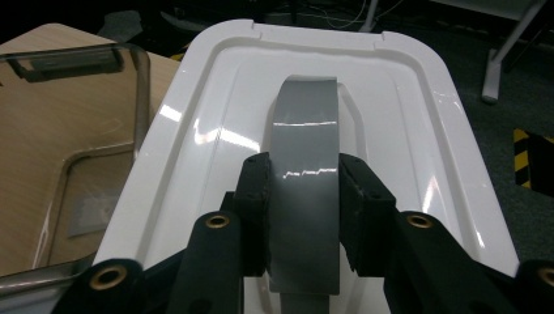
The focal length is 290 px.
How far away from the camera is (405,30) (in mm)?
1844

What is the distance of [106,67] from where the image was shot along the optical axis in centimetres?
30.2

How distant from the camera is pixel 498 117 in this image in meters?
1.372

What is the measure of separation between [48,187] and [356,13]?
2072mm

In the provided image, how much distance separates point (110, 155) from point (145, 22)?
1.474m

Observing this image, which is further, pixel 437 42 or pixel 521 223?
pixel 437 42

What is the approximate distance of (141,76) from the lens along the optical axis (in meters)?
0.282

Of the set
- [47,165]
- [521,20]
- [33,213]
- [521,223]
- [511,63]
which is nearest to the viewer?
[33,213]

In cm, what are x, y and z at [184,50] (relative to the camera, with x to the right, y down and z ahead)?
(-52.6, -61.1, 162.6)

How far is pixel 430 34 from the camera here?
182.7cm

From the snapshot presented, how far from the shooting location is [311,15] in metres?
1.906

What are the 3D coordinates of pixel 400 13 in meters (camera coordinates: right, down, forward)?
(0.836, -0.964, 1.904)

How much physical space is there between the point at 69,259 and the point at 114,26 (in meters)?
1.633

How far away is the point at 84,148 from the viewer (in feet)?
1.182

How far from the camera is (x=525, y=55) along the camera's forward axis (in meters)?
1.726
